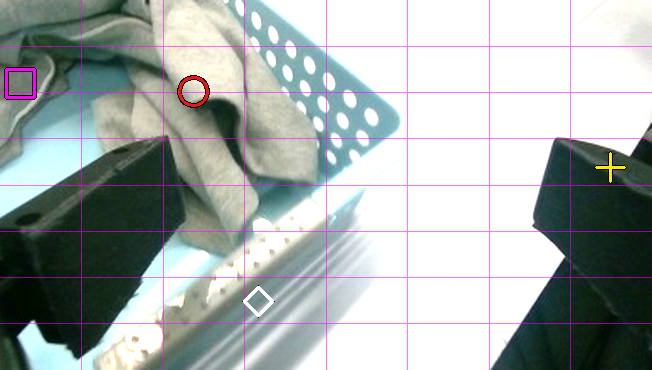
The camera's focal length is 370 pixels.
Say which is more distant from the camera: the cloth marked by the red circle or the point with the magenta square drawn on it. The point with the magenta square drawn on it.
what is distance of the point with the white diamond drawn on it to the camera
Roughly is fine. 19 cm.
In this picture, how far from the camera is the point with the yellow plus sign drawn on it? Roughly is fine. 7 cm.
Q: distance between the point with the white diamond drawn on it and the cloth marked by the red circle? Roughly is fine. 11 cm.
